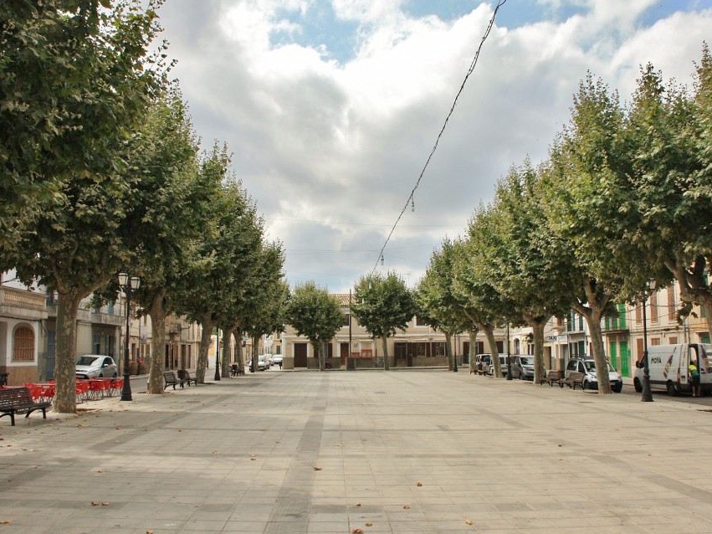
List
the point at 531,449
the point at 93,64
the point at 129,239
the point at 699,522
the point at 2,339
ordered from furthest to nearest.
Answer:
the point at 2,339 → the point at 129,239 → the point at 531,449 → the point at 93,64 → the point at 699,522

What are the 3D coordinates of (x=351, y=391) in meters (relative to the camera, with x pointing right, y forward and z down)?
(-0.17, 28.70, 5.38)

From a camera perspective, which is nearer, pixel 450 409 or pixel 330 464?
pixel 330 464

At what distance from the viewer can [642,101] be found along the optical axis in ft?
57.2

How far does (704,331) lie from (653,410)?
1991cm

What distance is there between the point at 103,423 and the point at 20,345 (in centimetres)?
2175

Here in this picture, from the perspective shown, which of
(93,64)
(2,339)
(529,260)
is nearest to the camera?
(93,64)

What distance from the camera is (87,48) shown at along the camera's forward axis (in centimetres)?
881

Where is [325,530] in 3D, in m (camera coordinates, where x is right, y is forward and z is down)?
(-0.29, 6.33, 2.52)

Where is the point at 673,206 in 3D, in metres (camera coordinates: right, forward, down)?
(7.57, 15.68, -1.45)

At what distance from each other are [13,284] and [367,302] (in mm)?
36327

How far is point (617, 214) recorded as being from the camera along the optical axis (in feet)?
54.3

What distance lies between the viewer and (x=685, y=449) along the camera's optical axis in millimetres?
11342

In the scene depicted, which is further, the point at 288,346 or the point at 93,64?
the point at 288,346

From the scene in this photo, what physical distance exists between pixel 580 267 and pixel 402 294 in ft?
136

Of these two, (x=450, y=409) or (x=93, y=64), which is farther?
(x=450, y=409)

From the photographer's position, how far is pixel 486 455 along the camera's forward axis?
10688 millimetres

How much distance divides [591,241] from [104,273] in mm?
12668

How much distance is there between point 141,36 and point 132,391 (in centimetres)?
2207

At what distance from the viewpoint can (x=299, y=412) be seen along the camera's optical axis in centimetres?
1848

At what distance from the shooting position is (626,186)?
16.9 metres

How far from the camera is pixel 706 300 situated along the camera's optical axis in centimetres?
1762

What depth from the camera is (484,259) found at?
102ft
